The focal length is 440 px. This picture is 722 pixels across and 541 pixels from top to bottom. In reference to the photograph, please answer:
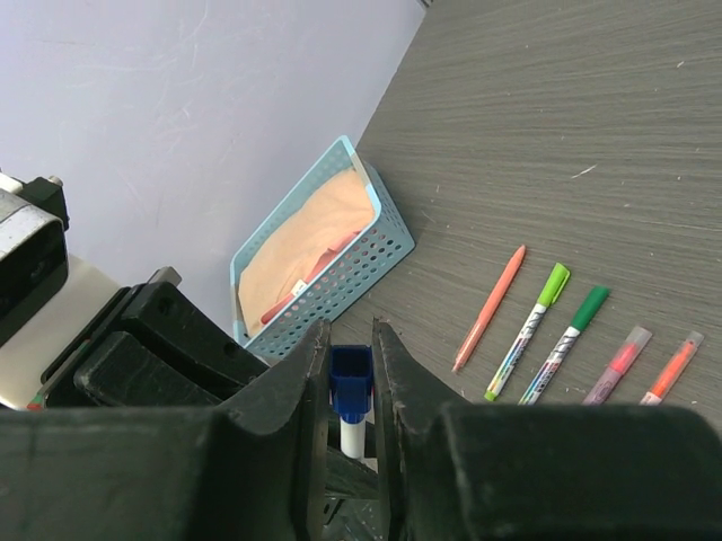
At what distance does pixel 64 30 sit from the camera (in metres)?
0.564

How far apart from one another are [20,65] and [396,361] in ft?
2.232

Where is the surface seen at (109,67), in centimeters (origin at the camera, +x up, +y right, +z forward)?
(28.6, -33.5, 60.0)

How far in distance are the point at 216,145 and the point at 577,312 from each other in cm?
57.9

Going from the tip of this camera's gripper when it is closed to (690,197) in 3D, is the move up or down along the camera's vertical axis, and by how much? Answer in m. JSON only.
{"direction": "up", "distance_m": 0.081}

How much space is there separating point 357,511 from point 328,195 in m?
0.401

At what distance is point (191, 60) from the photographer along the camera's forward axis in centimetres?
65.1

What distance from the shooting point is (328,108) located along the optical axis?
792mm

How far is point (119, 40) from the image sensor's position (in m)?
0.597

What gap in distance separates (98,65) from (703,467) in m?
0.737

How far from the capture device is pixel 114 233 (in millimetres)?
662

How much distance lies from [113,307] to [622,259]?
38.1cm

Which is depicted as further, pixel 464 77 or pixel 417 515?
pixel 464 77

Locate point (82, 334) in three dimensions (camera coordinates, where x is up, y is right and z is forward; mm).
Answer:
(-23, -106, 171)

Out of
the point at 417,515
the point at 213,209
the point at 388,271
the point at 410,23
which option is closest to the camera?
the point at 417,515

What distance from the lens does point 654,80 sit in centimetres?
41.6

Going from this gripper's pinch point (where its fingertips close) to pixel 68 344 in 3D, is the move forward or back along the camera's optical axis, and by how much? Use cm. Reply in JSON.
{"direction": "forward", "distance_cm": 1.9}

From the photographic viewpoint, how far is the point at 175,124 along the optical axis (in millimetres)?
665

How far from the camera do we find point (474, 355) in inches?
17.36

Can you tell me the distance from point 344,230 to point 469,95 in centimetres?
25.8

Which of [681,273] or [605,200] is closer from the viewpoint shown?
[681,273]

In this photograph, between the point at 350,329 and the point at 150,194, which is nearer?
the point at 350,329

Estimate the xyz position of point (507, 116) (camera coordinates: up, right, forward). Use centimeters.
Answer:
(19.4, 18.5, 53.7)

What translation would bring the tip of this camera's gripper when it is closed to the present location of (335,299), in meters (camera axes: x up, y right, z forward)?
(-0.013, -0.024, 0.438)

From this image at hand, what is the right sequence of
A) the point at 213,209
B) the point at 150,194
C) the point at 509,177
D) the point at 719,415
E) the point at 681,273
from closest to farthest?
the point at 719,415
the point at 681,273
the point at 509,177
the point at 150,194
the point at 213,209

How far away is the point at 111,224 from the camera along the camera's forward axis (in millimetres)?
657

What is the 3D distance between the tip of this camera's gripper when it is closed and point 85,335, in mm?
106
